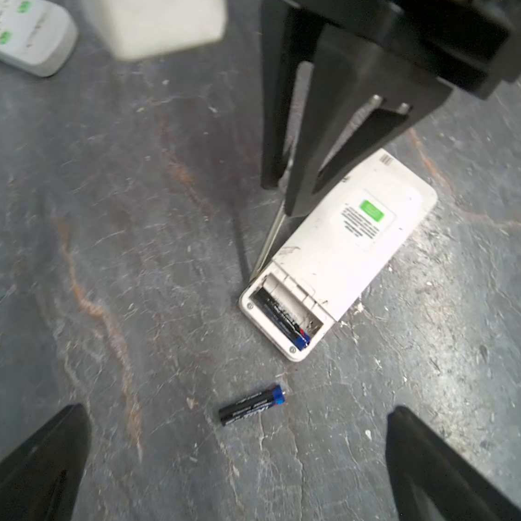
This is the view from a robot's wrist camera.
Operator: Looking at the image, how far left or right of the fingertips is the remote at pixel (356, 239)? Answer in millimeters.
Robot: Right by 80 millimeters.
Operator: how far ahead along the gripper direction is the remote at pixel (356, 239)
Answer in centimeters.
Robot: 11.8 centimeters.
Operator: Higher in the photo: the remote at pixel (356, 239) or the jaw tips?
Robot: The remote at pixel (356, 239).
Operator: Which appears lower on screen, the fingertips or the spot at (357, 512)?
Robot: The spot at (357, 512).
